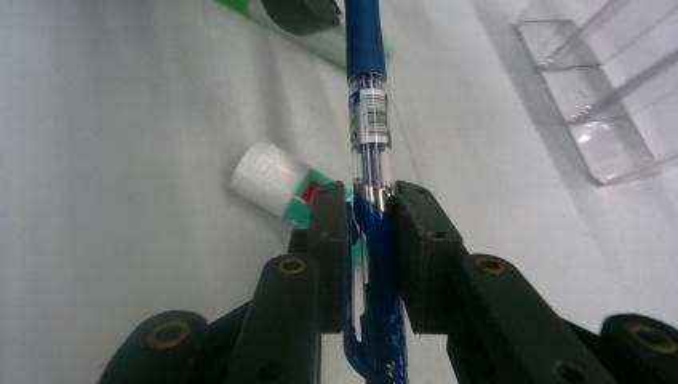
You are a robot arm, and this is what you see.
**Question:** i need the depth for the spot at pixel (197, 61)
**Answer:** About 176 mm.

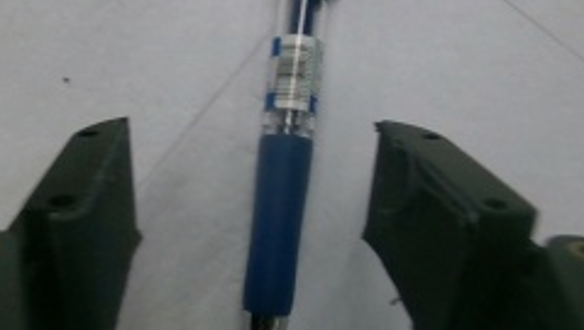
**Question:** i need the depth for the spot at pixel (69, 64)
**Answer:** About 120 mm.

